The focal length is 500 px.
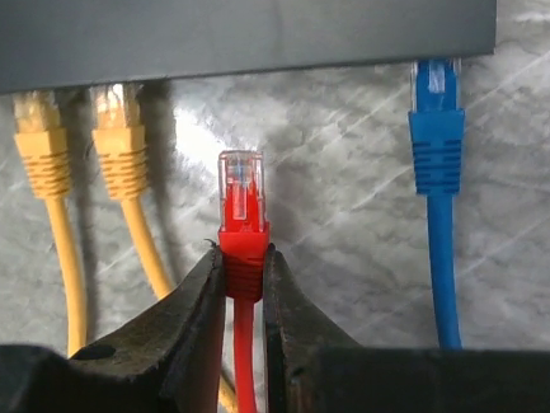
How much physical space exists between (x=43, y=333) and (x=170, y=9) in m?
0.136

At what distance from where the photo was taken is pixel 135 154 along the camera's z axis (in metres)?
0.149

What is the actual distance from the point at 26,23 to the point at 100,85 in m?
0.025

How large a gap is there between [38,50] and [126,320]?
9.7cm

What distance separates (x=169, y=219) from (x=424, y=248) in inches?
3.23

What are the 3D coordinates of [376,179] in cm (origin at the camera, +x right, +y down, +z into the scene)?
(3.0, -0.8, 14.8)

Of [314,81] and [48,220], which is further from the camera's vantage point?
[48,220]

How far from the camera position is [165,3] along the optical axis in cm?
12.4

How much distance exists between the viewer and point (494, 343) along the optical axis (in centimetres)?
15.2

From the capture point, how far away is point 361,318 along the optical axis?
160 millimetres

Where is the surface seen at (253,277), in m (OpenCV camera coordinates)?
(-0.006, 0.020, 0.141)

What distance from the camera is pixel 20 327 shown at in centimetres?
19.4

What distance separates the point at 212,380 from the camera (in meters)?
0.112

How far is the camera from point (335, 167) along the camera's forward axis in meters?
0.149

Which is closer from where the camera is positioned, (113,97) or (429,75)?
(429,75)

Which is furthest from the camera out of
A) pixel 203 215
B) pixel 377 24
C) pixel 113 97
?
pixel 203 215

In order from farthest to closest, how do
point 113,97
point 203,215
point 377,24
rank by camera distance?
point 203,215
point 113,97
point 377,24

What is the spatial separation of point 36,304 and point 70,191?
5.0cm

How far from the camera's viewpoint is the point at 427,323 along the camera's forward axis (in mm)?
155

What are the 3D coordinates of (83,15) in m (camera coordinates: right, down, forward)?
(-0.051, -0.050, 0.130)

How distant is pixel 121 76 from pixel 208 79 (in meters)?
0.029

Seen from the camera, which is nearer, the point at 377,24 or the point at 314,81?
the point at 377,24

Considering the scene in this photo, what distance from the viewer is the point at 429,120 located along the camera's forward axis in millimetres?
124
